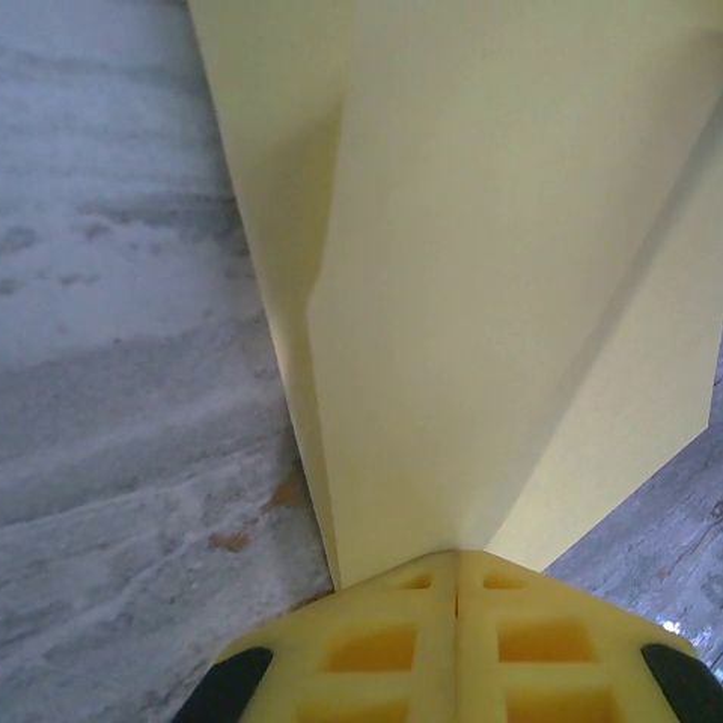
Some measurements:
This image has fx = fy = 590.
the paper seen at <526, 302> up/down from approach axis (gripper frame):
4 centimetres up.
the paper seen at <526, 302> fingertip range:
5 centimetres.
